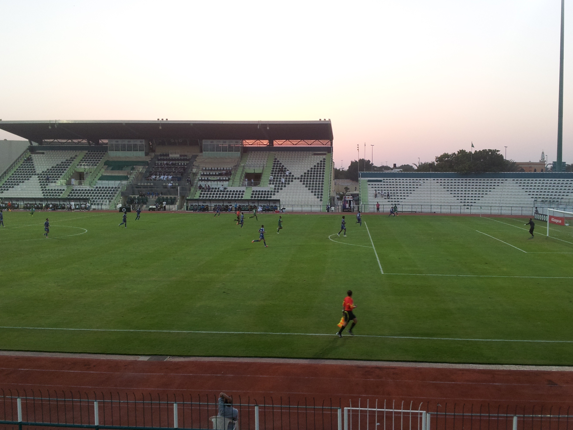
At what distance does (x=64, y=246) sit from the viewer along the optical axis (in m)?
27.6

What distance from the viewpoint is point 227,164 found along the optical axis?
234 feet

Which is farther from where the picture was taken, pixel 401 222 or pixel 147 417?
pixel 401 222

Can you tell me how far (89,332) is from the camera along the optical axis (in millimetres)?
13116

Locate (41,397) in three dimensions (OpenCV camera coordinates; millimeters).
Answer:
(-4555, 3382, 8449)

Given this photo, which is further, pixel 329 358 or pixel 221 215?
pixel 221 215

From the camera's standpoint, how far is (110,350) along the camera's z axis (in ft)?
38.9

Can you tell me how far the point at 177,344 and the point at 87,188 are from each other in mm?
60550

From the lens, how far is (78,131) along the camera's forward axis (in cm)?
6929

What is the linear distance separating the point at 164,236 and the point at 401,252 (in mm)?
16487

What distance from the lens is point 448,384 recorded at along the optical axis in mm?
10147

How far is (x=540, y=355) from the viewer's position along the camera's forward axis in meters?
11.6

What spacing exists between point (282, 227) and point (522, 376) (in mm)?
29828

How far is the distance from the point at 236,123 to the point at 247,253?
134ft

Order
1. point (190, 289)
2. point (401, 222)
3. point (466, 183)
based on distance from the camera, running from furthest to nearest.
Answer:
point (466, 183) > point (401, 222) > point (190, 289)

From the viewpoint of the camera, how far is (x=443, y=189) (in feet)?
216

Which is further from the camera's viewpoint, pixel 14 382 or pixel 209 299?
pixel 209 299

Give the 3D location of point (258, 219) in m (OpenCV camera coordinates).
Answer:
(-2.95, 0.48, 47.41)

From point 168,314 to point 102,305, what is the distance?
267 cm

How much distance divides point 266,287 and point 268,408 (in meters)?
8.87

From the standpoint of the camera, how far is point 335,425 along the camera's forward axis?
8.57 meters

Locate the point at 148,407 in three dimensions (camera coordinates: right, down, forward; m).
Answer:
(-2.76, 3.84, 9.11)

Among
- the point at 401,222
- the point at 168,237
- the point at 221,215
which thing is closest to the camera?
the point at 168,237
